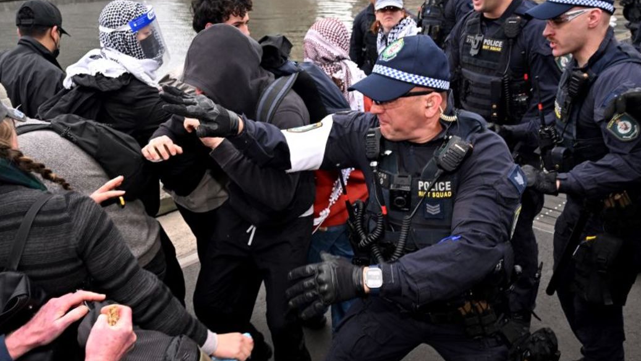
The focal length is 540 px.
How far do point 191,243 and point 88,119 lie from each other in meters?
2.06

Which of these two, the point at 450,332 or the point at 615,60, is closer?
the point at 450,332

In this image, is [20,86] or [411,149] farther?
[20,86]

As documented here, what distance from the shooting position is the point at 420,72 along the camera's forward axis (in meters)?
2.19

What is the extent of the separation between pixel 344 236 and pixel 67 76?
174cm

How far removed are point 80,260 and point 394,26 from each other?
4.96 m

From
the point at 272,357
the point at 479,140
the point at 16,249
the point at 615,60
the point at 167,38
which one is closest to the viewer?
the point at 16,249

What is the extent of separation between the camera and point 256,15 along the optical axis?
2730 cm

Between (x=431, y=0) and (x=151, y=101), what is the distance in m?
4.32

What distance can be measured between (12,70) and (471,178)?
11.4 ft

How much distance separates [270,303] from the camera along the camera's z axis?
107 inches

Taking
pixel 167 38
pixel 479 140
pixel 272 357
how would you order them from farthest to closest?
pixel 167 38 > pixel 272 357 > pixel 479 140

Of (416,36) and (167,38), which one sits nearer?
(416,36)

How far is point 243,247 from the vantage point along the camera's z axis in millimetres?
2716

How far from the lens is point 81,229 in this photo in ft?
5.51

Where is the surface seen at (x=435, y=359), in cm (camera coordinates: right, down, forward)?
(68, 106, 324)

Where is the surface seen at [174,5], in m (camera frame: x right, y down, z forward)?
(-9.03, -10.74, 33.24)

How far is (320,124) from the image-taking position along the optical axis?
2.51m

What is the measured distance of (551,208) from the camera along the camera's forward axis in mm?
4903

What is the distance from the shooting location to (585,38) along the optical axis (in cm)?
286

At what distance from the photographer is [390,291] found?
77.2 inches

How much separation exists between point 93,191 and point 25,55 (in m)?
2.28

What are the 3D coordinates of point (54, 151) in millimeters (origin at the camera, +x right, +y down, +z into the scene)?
(-1104, -121, 2228)
